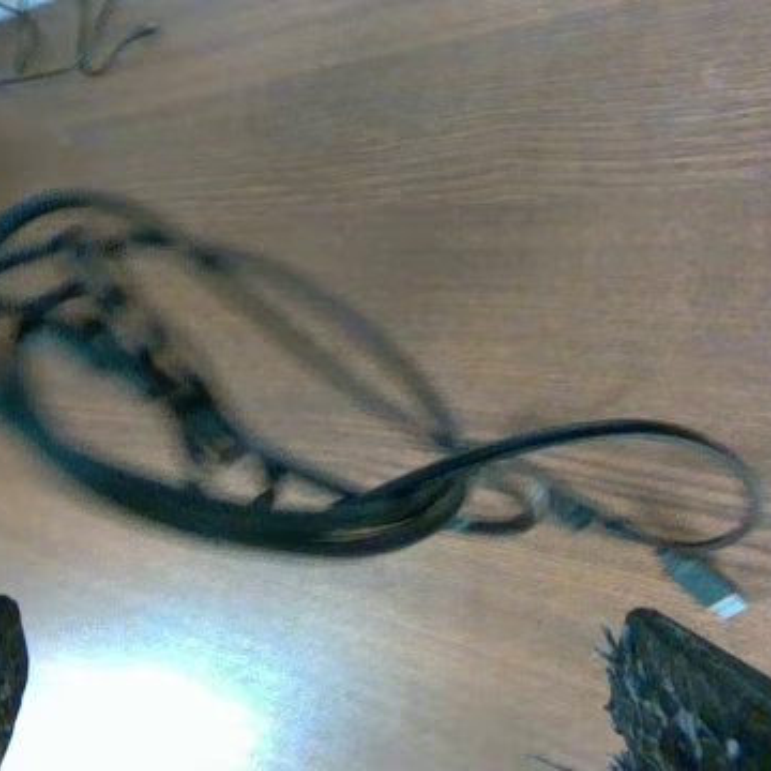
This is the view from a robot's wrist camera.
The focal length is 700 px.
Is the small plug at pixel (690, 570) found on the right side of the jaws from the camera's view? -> Yes.
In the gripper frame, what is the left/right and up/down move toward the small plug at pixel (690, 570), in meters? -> right by 0.152; down by 0.121
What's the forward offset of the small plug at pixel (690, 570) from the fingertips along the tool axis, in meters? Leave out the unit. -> 0.161
